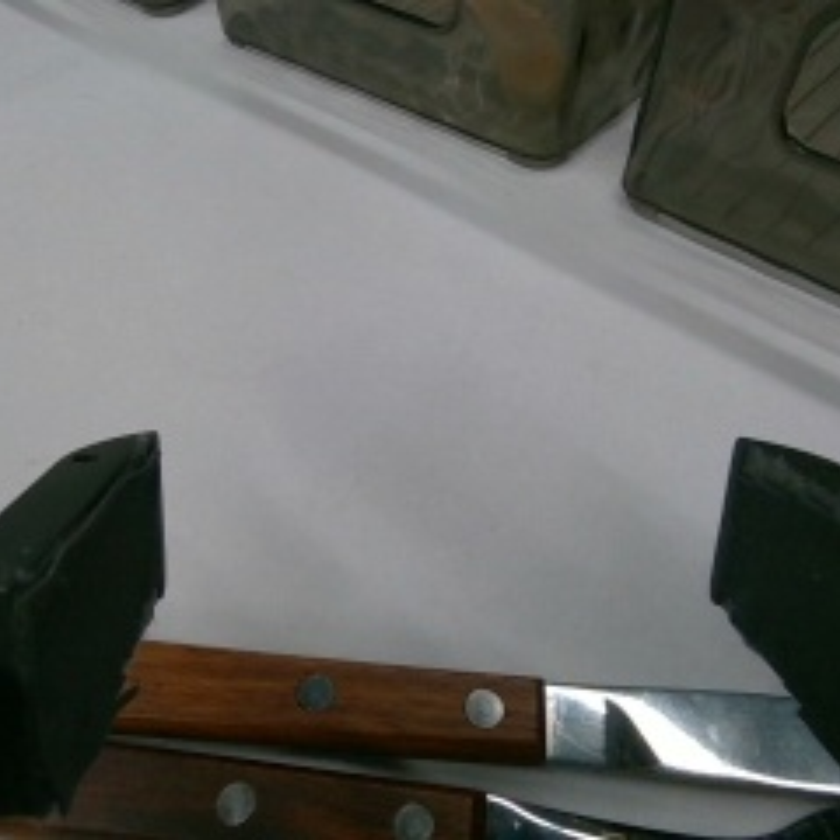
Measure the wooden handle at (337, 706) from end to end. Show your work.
True size ≈ 6.5 cm
Opposite edges: (137, 687), (545, 726)
Size in pixels = √((545 − 137)² + (726 − 687)²) = 410 px
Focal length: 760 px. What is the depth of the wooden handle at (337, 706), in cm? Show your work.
Distance from the camera = focal length × true size ÷ size in pixels = 760 × 6.5 ÷ 410 = 12.0 cm
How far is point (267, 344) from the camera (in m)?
0.185
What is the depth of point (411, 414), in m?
0.168
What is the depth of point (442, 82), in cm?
22.4
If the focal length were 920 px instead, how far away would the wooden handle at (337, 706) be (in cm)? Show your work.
Distance from the camera = focal length × true size ÷ size in pixels = 920 × 6.5 ÷ 410 = 14.6 cm
